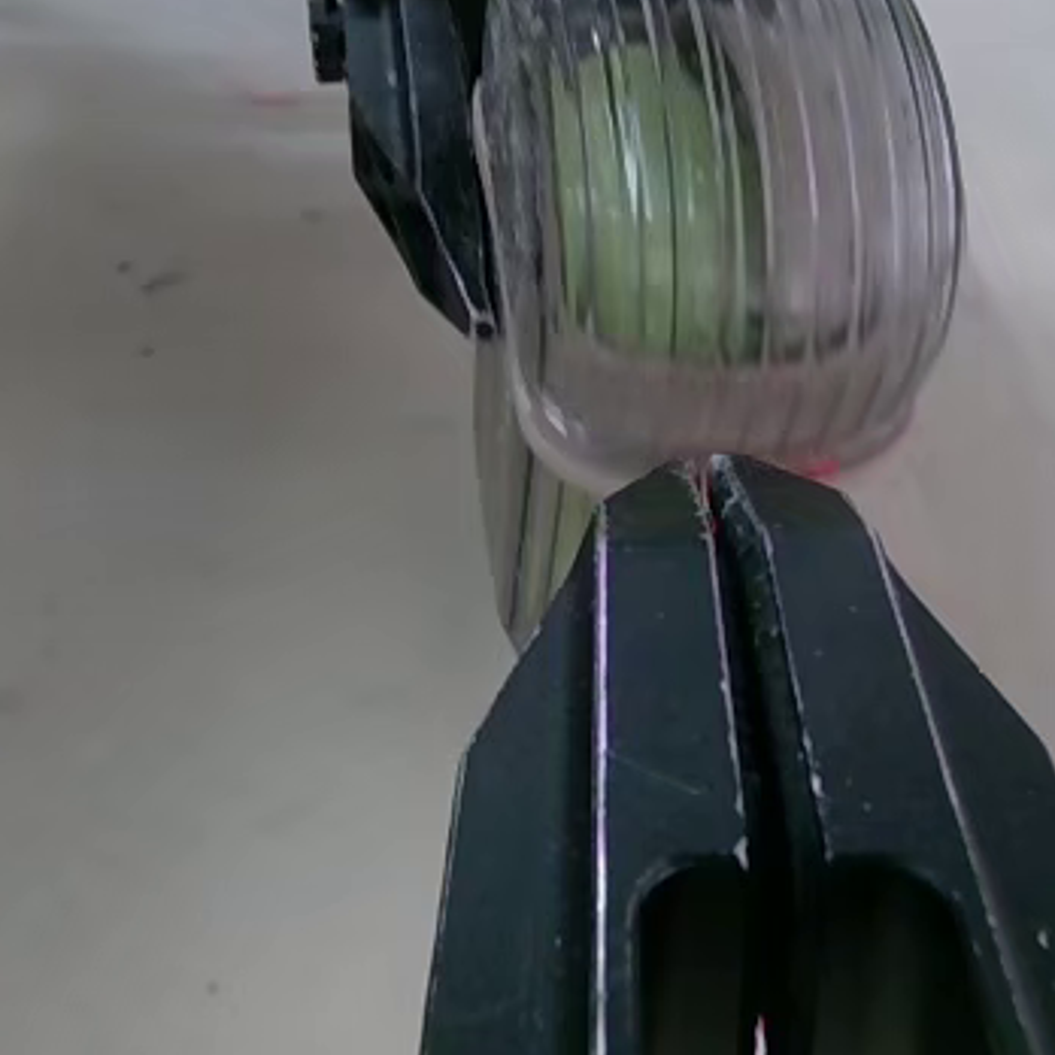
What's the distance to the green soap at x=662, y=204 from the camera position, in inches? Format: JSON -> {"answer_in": 5}
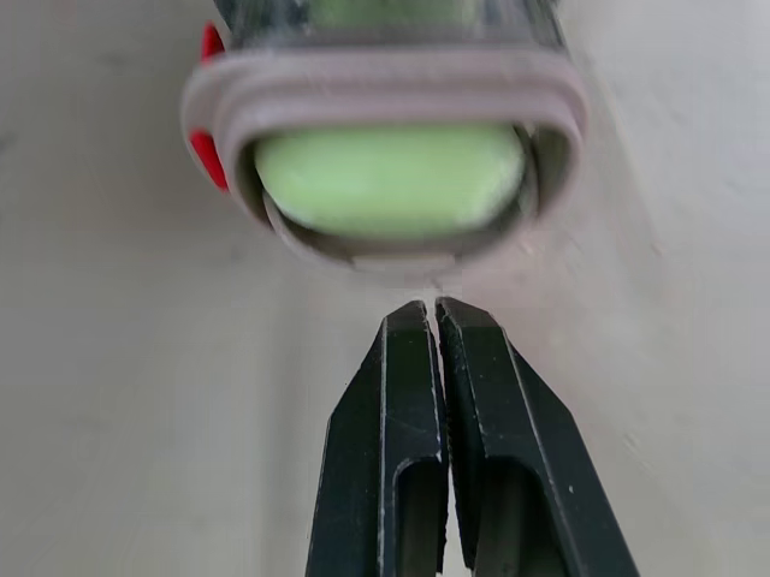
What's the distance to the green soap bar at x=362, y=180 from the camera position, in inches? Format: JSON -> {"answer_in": 3}
